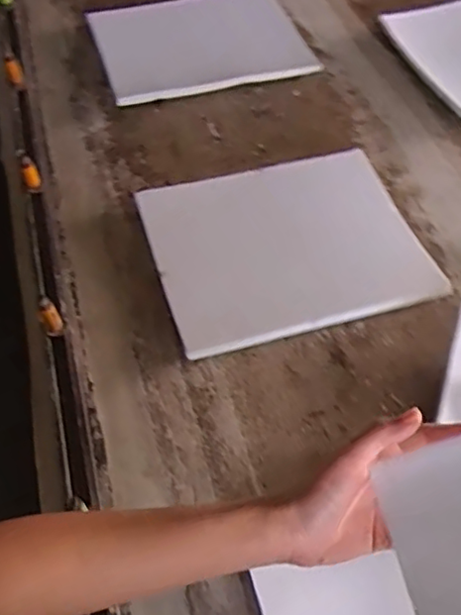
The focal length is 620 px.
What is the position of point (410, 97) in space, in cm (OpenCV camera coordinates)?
(23.1, -26.9, 80.1)

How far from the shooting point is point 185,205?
68.6cm

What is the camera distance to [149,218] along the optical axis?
26.81 inches

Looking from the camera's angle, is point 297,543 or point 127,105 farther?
point 127,105

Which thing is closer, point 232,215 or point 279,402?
point 279,402

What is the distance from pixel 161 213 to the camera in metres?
0.681

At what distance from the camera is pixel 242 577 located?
0.476 meters

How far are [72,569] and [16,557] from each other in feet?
0.111

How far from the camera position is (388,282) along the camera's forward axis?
24.53 inches

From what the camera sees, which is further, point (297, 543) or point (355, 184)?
point (355, 184)

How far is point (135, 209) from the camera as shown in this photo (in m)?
0.708

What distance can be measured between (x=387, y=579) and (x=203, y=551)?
0.579 ft

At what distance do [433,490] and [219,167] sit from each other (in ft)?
1.531

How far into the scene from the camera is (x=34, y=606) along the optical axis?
359 millimetres

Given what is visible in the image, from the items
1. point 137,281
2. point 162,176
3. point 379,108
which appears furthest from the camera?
point 379,108

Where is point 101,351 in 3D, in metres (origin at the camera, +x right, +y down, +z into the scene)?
(-0.127, 0.043, 0.604)

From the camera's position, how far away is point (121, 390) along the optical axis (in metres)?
0.575

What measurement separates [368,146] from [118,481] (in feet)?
1.605

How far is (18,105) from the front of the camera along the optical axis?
0.749 m

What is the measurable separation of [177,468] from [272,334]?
0.519 ft

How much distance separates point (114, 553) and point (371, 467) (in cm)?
16.6

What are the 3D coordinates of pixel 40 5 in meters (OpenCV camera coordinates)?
(-0.297, -0.471, 0.966)

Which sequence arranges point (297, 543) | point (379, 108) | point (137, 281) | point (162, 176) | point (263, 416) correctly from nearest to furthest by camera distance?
point (297, 543) → point (263, 416) → point (137, 281) → point (162, 176) → point (379, 108)
